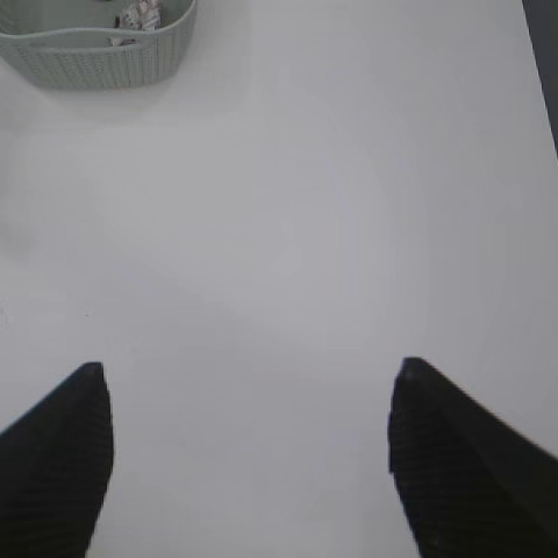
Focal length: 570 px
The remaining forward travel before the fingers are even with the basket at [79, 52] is 0.30 m.
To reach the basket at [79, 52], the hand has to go left.
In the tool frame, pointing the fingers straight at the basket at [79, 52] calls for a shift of 0.10 m left and 0.04 m up.
